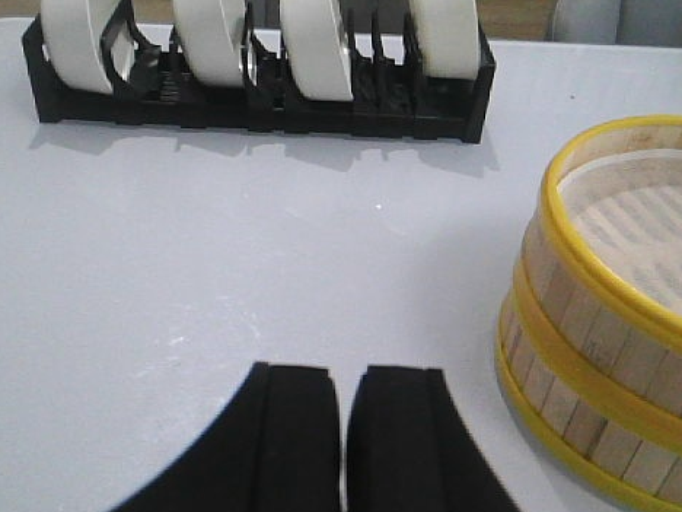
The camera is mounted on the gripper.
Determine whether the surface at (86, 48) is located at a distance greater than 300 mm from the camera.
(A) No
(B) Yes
(B) Yes

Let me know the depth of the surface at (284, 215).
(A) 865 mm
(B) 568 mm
(B) 568 mm

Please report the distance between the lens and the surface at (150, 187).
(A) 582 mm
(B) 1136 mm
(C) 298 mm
(A) 582 mm

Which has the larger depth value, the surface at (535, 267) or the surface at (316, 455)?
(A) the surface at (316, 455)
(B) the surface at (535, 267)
(B) the surface at (535, 267)

